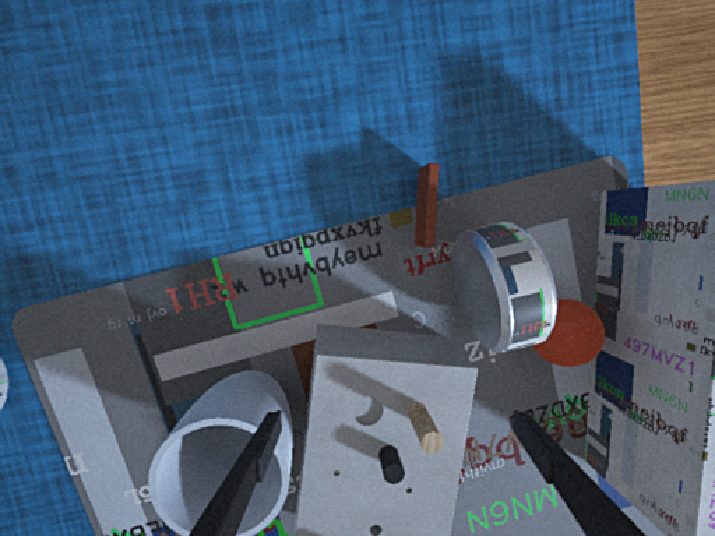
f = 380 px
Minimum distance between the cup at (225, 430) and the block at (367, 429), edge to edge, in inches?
~0.3 inches.

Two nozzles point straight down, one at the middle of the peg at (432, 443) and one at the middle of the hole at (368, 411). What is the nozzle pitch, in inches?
~1.2 inches.

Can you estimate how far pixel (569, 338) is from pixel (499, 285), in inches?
~3.5 inches.

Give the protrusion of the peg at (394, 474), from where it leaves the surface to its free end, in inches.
~0.7 inches.

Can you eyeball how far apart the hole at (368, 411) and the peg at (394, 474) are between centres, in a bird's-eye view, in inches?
~1.3 inches.

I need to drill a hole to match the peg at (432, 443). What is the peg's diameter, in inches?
~0.5 inches.

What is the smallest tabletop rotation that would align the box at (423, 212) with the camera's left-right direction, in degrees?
~88 deg.

